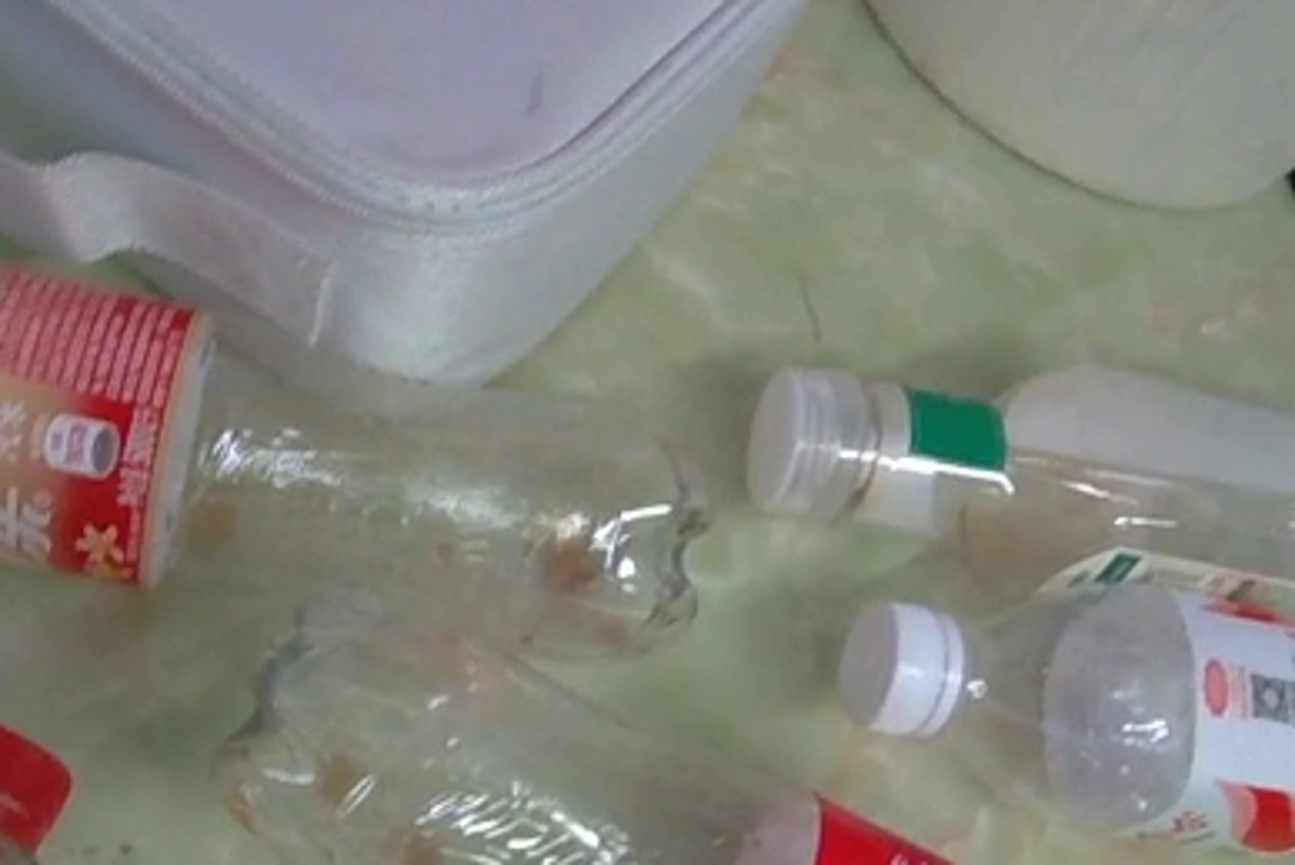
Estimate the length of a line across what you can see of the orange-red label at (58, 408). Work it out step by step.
Physical span: about 5.7 cm
Edges: (29, 561), (83, 286)
Apparent span = sqrt((83 - 29)^2 + (561 - 286)^2) = 280 px
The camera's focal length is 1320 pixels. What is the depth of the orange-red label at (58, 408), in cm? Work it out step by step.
Depth = focal length * physical span / apparent span = 1320 * 5.7 / 280 = 26.9 cm
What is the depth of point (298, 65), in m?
0.264
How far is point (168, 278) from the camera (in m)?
0.320
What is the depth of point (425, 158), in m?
0.264
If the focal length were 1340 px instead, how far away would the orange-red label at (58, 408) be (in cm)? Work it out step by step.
Depth = focal length * physical span / apparent span = 1340 * 5.7 / 280 = 27.3 cm
